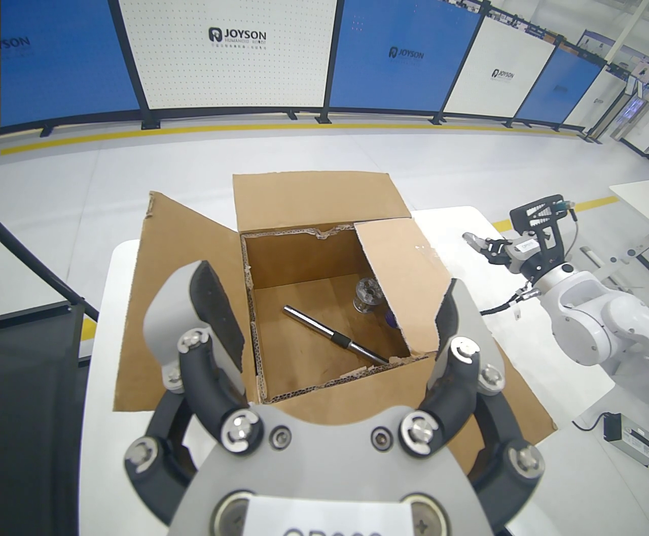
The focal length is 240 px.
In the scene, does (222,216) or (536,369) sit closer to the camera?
(536,369)

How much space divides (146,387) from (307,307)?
0.320 meters

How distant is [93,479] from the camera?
0.913ft

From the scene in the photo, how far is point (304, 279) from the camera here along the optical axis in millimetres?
501

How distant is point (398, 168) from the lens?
6.643 feet

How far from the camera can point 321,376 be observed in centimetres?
40.1

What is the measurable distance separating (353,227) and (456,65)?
9.861 feet

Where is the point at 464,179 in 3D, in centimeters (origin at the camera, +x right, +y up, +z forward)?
(117.3, 78.3, 210.8)

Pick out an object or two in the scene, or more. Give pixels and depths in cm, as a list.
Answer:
- dark grip (334,335): 43.2 cm

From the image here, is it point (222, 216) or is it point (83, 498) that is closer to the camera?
point (83, 498)

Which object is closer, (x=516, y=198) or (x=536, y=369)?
(x=536, y=369)

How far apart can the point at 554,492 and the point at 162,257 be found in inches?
61.54

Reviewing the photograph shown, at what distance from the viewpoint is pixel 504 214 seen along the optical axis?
1894 millimetres

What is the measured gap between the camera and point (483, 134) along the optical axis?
2.845 meters

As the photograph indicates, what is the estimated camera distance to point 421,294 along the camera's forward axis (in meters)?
0.354

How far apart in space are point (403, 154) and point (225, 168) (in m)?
1.526

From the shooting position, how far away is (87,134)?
164.5cm

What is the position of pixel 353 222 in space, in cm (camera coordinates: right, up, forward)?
(3.8, 7.7, 41.1)
